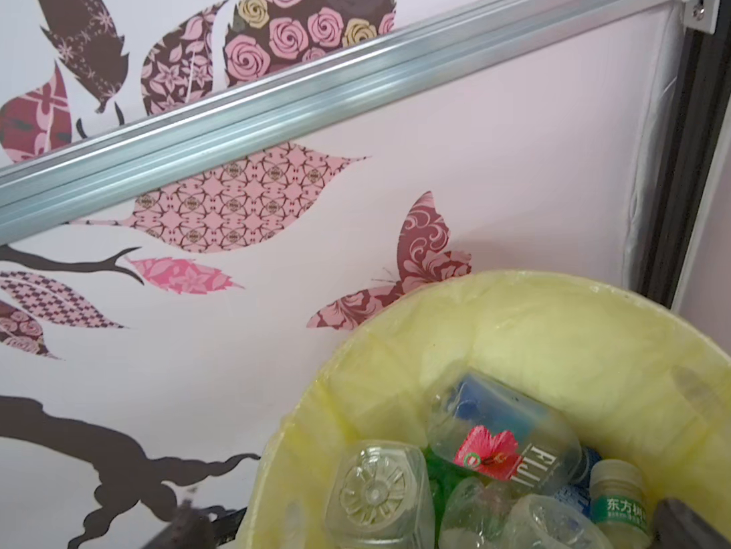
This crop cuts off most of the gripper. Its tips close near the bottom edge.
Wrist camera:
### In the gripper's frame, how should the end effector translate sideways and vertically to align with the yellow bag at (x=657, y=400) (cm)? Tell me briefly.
You'd move 15.1 centimetres to the right and 11.7 centimetres down.

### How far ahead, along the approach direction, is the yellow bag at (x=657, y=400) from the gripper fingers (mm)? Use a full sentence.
The approach depth from the fingertips to the yellow bag at (x=657, y=400) is about 164 millimetres.

